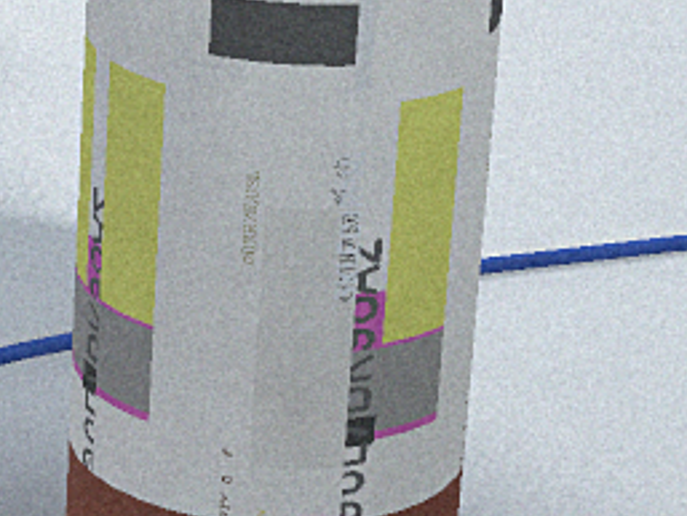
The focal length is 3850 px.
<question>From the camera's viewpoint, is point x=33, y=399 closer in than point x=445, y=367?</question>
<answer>No.</answer>
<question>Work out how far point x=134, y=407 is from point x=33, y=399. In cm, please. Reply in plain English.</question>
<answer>Roughly 14.5 cm.</answer>
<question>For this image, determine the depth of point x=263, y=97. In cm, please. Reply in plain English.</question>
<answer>It's about 67.3 cm away.</answer>
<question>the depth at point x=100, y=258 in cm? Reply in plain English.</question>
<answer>Roughly 70.3 cm from the viewpoint.</answer>
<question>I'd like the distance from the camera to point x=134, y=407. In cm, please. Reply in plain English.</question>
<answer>Around 70.4 cm.</answer>
